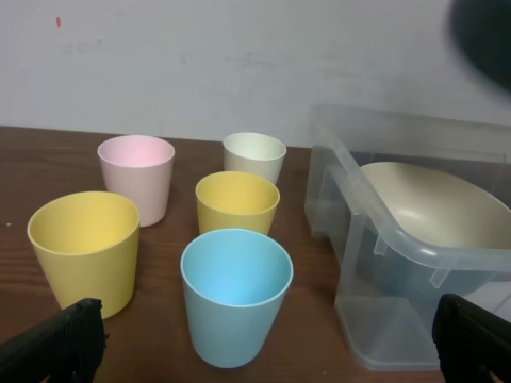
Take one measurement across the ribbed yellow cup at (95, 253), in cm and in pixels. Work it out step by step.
Real size ≈ 7.1 cm
Opposite edges: (35, 250), (137, 256)
Size in pixels = √((137 - 35)² + (256 - 250)²) = 102 px
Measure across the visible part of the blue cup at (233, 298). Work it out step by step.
Real size ≈ 6.1 cm
Opposite edges: (185, 298), (282, 298)
Size in pixels = 282 - 185 = 97 px
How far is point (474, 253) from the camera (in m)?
0.190
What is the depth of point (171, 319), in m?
0.287
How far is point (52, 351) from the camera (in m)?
0.073
